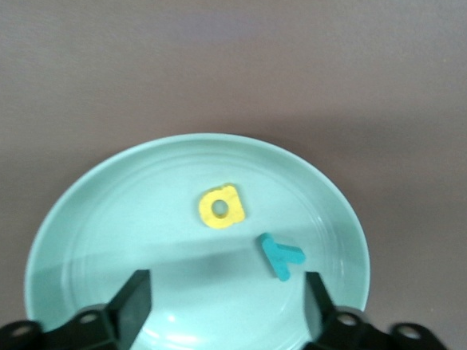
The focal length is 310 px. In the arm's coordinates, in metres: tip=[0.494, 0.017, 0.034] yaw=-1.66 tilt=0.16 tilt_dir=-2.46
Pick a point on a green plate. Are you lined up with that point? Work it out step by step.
Green plate: at (96, 217)
Spot straight below the gripper: (226, 251)
Gap right in the image: about -0.074 m
Gap up in the image: about 0.030 m
Image right, in the arm's axes = (cos(yaw), sin(yaw)) = (cos(-1.66), sin(-1.66)) = (-0.089, -0.996)
Image up, in the arm's axes = (-sin(yaw), cos(yaw)) = (0.996, -0.089)
Move = gap right * image right + gap up * image up = -0.074 * (-0.089, -0.996) + 0.030 * (0.996, -0.089) = (0.036, 0.071) m
Target = tip + move = (0.494, 0.017) + (0.036, 0.071) = (0.530, 0.088) m
Distance to move = sqrt(0.036^2 + 0.071^2) = 0.080 m
Lined up (within 0.02 m)? 0.080 >= 0.02, so no
